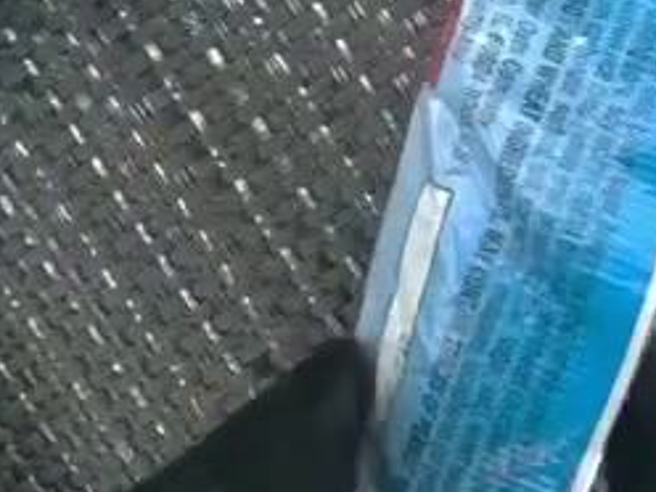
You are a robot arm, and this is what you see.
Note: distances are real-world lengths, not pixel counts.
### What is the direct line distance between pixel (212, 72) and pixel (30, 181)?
1.2 inches

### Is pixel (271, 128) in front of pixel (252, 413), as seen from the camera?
nope

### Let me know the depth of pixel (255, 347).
4.7 inches

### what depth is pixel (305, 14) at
4.3 inches

